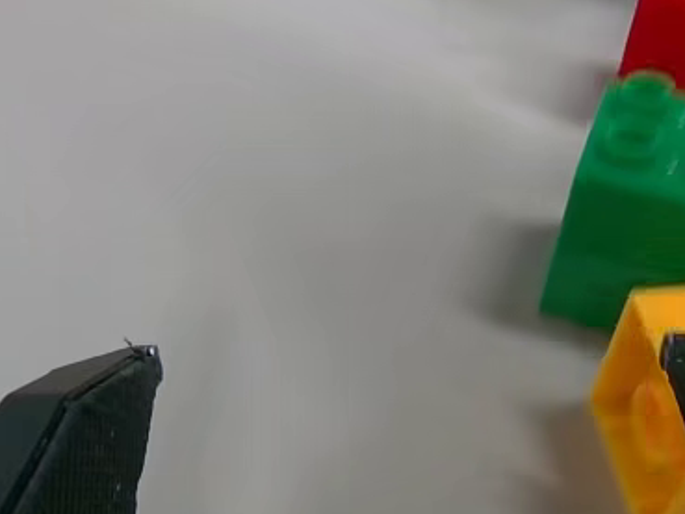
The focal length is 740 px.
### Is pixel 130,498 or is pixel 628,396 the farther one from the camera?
Pixel 628,396

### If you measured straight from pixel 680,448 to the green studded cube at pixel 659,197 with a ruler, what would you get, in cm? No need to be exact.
Roughly 4 cm

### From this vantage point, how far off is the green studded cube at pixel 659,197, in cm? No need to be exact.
Roughly 13 cm

